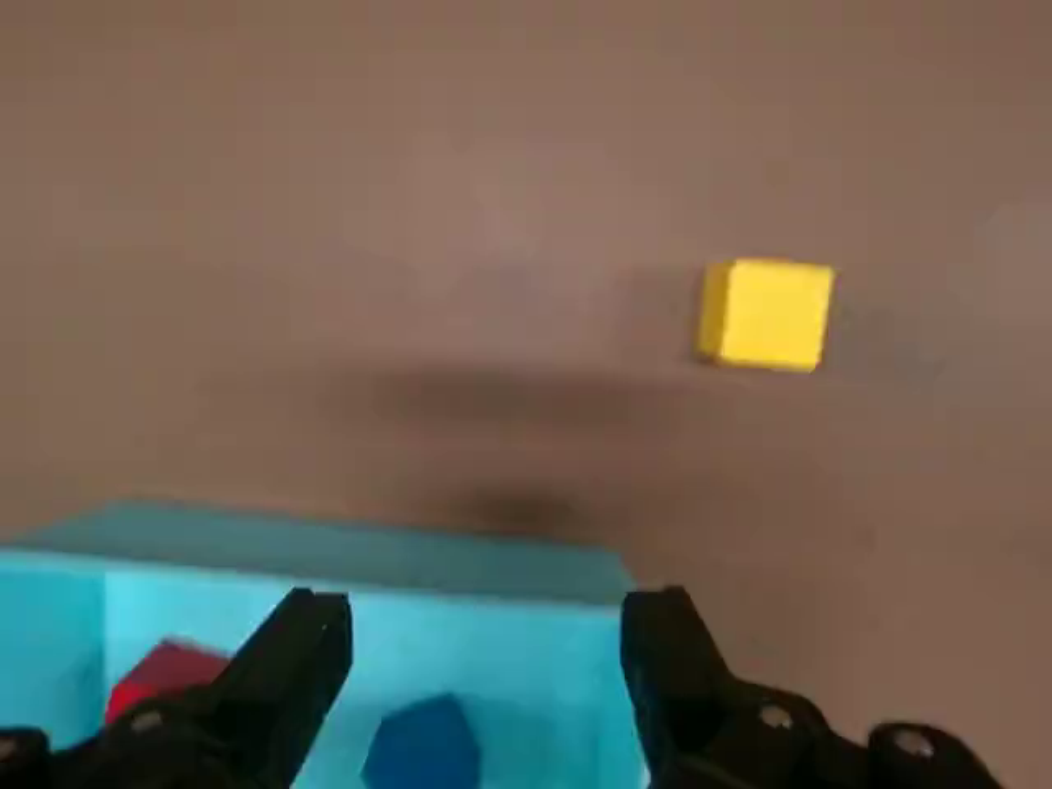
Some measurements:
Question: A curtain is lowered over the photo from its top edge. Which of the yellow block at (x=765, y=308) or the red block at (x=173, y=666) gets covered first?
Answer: the yellow block

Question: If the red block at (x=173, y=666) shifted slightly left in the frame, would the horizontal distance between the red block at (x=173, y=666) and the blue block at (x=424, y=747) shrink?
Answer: no

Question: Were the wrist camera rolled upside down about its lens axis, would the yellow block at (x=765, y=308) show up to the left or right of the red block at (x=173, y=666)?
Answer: left

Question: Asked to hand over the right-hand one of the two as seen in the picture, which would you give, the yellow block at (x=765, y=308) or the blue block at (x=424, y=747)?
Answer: the yellow block

